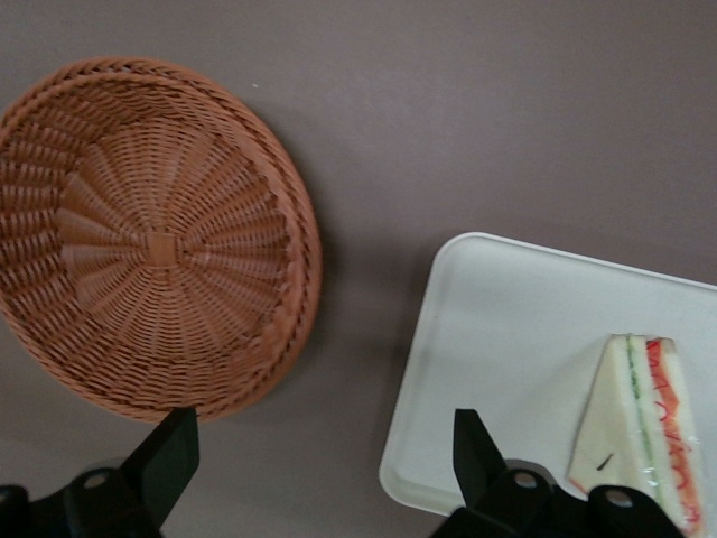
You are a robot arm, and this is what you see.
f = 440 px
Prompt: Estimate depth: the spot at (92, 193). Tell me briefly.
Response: Looks like 38.1 cm.

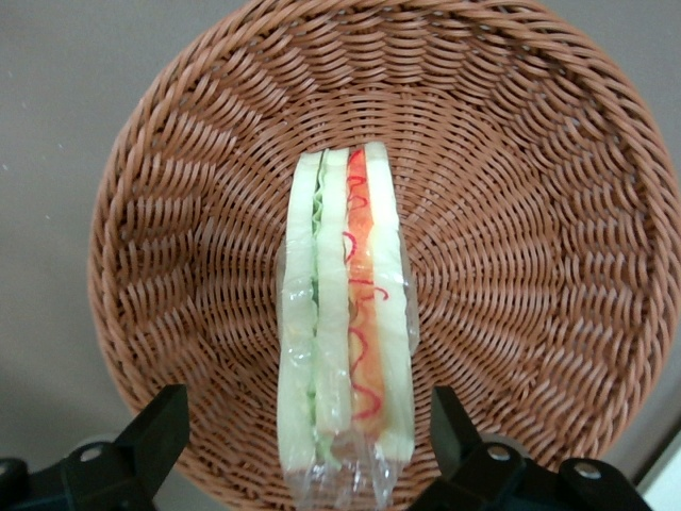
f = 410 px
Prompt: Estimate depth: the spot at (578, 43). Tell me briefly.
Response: Looks like 18.1 cm.

